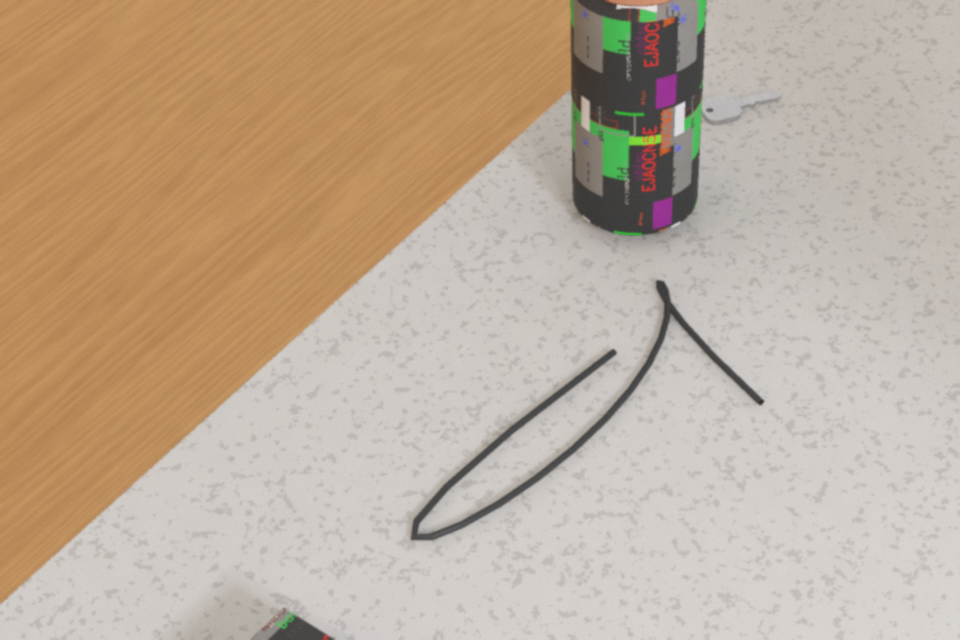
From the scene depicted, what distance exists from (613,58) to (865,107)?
0.202m

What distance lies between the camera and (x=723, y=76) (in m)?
1.031

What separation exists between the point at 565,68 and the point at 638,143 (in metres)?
1.647

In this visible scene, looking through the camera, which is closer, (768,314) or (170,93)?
(768,314)

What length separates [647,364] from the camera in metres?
0.869

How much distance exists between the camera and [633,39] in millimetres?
852

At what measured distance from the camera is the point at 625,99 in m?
0.875

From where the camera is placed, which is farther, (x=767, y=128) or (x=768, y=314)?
(x=767, y=128)

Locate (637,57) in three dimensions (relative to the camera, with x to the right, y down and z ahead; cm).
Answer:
(7.0, -11.7, 85.8)

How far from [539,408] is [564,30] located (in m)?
1.785

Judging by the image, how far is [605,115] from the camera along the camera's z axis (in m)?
0.886

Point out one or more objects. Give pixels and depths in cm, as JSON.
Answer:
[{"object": "key", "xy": [732, 108], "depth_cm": 100.4}]

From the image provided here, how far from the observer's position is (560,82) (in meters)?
2.497

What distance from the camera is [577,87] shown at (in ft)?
2.928

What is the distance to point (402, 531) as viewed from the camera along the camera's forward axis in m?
0.807

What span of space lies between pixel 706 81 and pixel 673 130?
14.6cm

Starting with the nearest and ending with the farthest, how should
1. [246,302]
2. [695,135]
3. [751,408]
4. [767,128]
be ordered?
[751,408] → [695,135] → [767,128] → [246,302]

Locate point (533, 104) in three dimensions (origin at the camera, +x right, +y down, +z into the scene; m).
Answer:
(0.069, -0.277, 2.465)
